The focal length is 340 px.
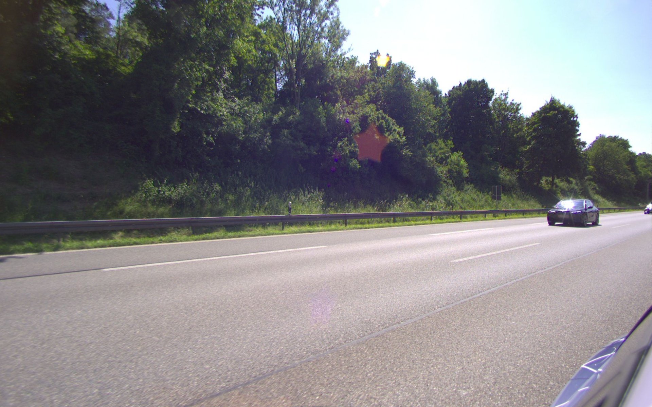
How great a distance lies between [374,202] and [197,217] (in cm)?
1380

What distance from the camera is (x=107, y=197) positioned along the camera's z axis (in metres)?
14.6

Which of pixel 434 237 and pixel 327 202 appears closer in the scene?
pixel 434 237

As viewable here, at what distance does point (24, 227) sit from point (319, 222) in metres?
13.2

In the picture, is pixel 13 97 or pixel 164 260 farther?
pixel 13 97

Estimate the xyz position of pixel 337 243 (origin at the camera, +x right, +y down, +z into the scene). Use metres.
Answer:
(0.55, 1.43, 11.42)

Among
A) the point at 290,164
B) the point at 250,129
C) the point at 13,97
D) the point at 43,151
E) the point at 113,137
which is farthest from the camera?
the point at 290,164

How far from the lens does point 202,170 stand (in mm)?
19354

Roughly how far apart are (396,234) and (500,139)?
52021mm

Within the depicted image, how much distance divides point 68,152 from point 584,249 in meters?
21.3

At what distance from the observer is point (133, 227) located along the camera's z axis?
1124 centimetres

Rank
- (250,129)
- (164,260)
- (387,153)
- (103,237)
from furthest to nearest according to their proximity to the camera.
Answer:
1. (387,153)
2. (250,129)
3. (103,237)
4. (164,260)

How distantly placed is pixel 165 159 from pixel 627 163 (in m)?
99.7

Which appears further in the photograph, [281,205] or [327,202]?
[327,202]

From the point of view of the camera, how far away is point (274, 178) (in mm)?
21546

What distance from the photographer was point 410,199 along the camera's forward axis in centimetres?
2776

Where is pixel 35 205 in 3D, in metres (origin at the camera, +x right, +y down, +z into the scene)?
(-10.61, 0.19, 12.49)

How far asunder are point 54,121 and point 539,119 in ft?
193

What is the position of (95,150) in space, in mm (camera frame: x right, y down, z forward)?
(-11501, -2390, 17145)

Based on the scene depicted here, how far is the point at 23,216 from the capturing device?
38.8 ft

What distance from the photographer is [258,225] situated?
1725cm

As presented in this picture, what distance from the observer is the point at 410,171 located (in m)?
31.5

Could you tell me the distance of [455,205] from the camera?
103ft
